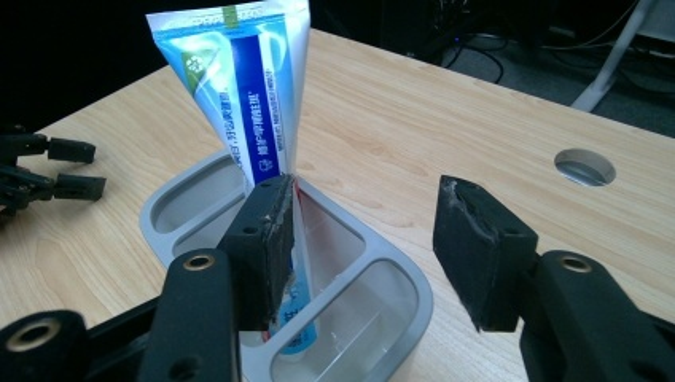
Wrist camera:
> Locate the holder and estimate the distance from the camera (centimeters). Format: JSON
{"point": [398, 263], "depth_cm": 15}
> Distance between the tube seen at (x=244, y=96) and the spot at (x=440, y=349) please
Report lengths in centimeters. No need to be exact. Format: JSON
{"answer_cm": 20}
